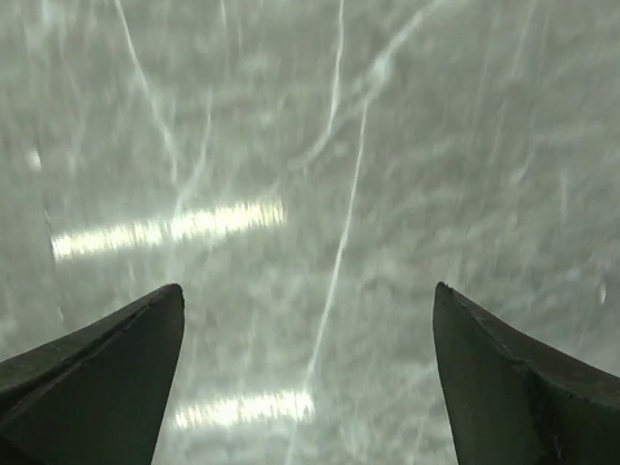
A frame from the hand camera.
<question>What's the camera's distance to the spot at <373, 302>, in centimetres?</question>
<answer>The spot at <373, 302> sits about 30.8 cm away.</answer>
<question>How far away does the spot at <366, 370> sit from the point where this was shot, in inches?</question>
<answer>Maybe 12.2 in.</answer>
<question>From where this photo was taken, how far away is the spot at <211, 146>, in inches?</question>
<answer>Somewhere near 12.7 in.</answer>
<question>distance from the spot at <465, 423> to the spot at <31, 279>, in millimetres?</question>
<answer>315 mm or so.</answer>
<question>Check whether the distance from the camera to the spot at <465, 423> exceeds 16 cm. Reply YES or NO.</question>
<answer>NO</answer>
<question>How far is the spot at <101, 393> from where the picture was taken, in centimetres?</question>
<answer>It's roughly 9.7 cm from the lens.</answer>
